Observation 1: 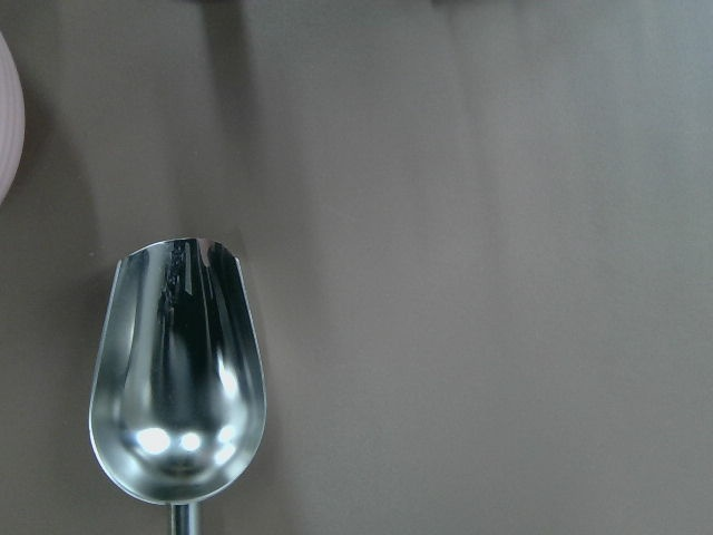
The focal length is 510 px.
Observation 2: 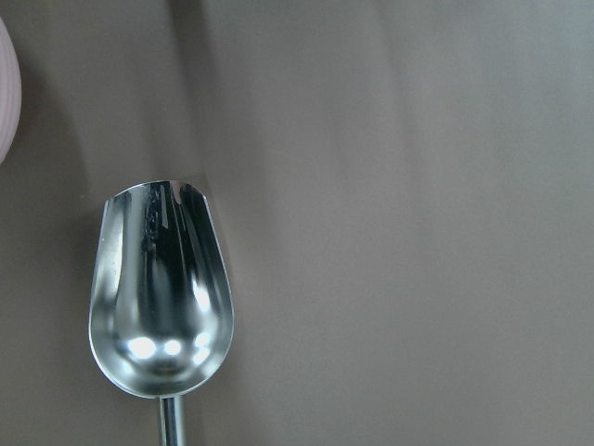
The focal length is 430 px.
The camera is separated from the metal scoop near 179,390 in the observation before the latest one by 28.8 centimeters.
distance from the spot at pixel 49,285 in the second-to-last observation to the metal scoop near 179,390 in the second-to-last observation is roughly 11.0 centimeters
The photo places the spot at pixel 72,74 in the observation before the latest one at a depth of 30.9 centimeters.
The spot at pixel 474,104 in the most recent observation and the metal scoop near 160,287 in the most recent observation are 26.7 centimeters apart.
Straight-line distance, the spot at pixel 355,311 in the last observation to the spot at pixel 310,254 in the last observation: 5.8 centimeters.
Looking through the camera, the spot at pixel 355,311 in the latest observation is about 33.6 centimeters away.
